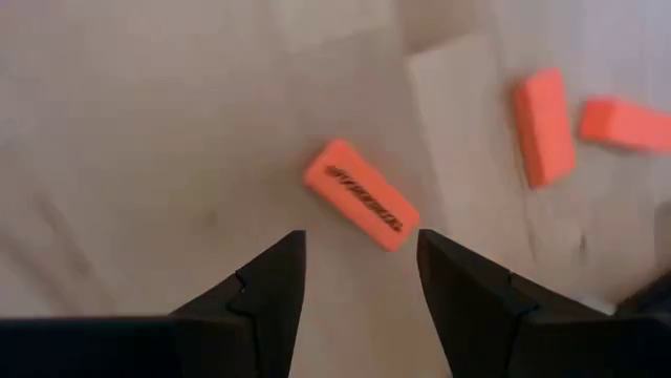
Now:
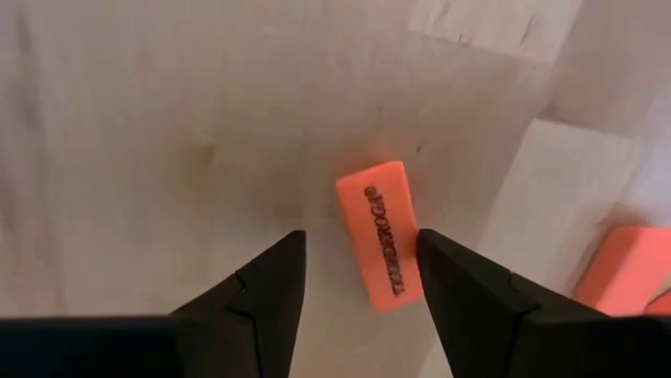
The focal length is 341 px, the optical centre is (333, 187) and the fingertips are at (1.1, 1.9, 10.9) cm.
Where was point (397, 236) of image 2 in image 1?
[373, 190]
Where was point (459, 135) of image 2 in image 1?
[367, 101]
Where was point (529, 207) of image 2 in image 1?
[449, 117]
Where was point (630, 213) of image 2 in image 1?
[515, 74]
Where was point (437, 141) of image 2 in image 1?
[355, 113]
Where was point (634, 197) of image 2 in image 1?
[509, 64]
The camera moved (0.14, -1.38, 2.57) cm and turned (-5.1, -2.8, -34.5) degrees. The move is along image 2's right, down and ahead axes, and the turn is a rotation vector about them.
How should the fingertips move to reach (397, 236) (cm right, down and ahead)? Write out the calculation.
Same point in image 1: (373, 190)
Lens distortion: small
Without the rotation = (373, 190) rotated by (5.1, 2.8, 34.5) degrees = (389, 189)
Shift in y = 189 - 236 = -47 px
Pixels from centre = 189 - 187 = 2 px
Depth = (focal length × move down - pixels from centre × move ahead) / shift = (341 × (-1.38) - 2 × 2.57) / (-47) = (-470.58 - 5.14) / (-47) = -475.72 / (-47) = 10.1 cm
Right of the camera = (x - centre x) × depth / focal length = (397 - 333) × 10.1 / 341 = 1.9 cm
Down from the camera = (y - centre y) × depth / focal length = (236 - 187) × 10.1 / 341 = 1.5 cm
From the fingertips = (right, down, depth) - fingertips = (1.9, 1.5, 10.1) - (1.1, 1.9, 10.9) = (0.8, -0.4, -0.8) cm
Would the fingertips close on that exact spot? yes
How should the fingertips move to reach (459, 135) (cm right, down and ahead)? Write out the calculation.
Same point in image 1: (367, 101)
Lens distortion: small
Without the rotation = (367, 101) rotated by (5.1, 2.8, 34.5) degrees = (437, 110)
Shift in y = 110 - 135 = -25 px
Pixels from centre = 110 - 187 = -77 px
Depth = (focal length × move down - pixels from centre × move ahead) / shift = (341 × (-1.38) - (-77) × 2.57) / (-25) = (-470.58 - (-197.89)) / (-25) = -272.69 / (-25) = 10.9 cm
Right of the camera = (x - centre x) × depth / focal length = (459 - 333) × 10.9 / 341 = 4.0 cm
Down from the camera = (y - centre y) × depth / focal length = (135 - 187) × 10.9 / 341 = -1.7 cm
From the fingertips = (right, down, depth) - fingertips = (4.0, -1.7, 10.9) - (1.1, 1.9, 10.9) = (2.9, -3.6, 0.0) cm
Would the fingertips close on that exact spot? no
